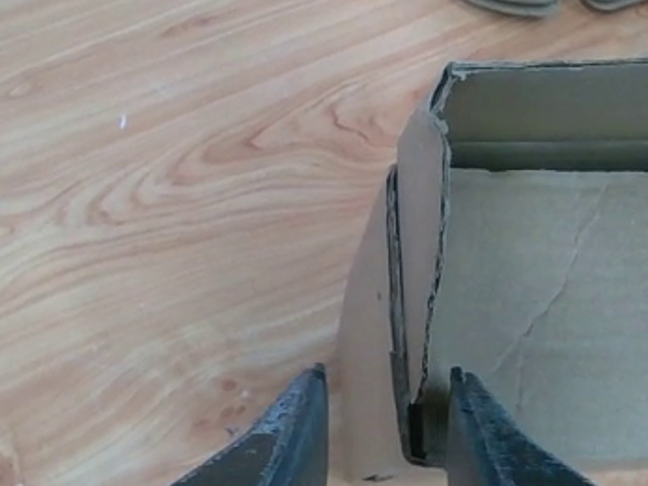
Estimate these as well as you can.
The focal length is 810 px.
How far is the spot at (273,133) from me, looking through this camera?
37.2 centimeters.
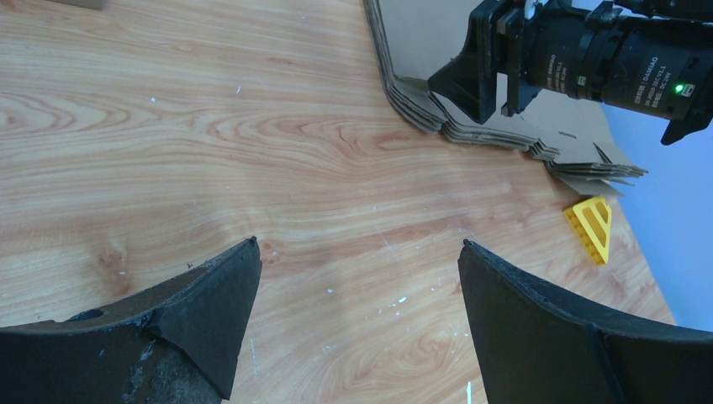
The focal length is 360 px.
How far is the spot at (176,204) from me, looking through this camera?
23.3 centimeters.
